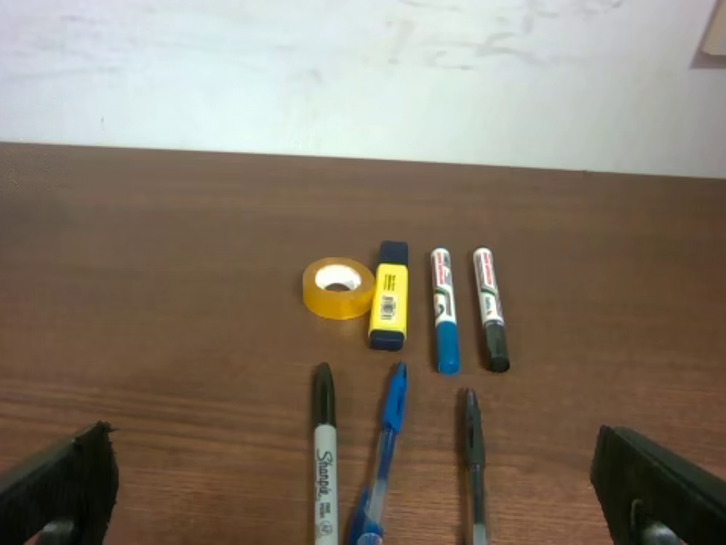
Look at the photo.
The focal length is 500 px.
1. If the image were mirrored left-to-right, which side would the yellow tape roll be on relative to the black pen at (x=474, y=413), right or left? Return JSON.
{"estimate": "right"}
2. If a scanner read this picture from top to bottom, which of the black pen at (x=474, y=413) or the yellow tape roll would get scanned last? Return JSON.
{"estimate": "the black pen"}
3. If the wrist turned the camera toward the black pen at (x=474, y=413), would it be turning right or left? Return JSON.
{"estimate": "right"}
